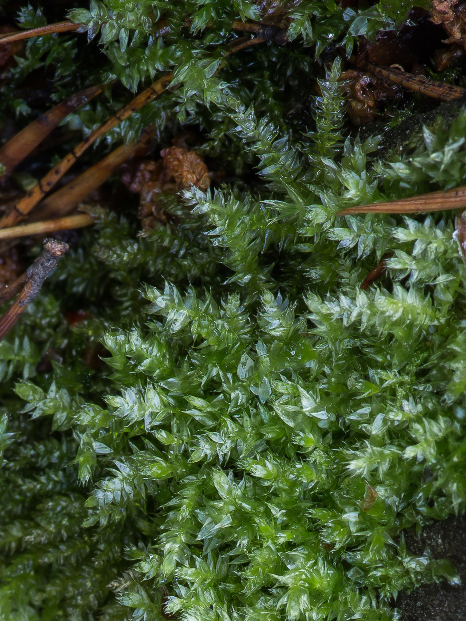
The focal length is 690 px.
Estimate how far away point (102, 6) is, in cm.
4.4
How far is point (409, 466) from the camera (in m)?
0.040
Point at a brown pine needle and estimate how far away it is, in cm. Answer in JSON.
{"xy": [89, 180], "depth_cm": 5.2}
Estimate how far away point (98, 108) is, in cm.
5.0
